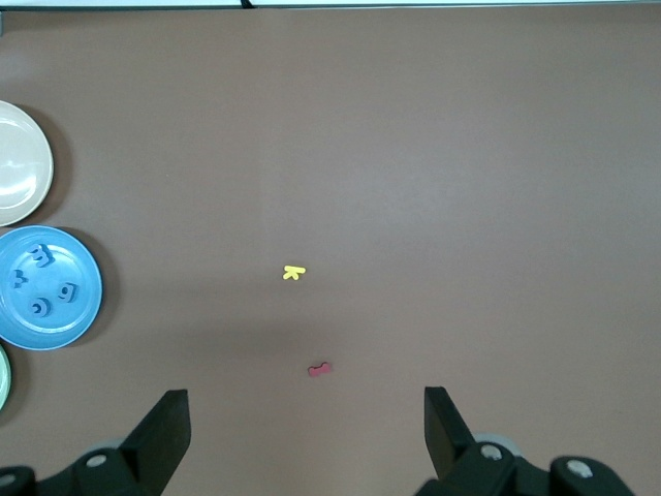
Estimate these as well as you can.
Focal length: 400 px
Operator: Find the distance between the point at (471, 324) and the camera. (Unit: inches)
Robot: 25.7 in
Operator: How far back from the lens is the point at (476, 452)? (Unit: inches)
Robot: 4.1 in
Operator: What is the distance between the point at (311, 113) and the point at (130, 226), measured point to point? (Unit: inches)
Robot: 13.6 in
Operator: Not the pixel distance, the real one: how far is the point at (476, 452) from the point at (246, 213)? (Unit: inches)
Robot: 22.8 in
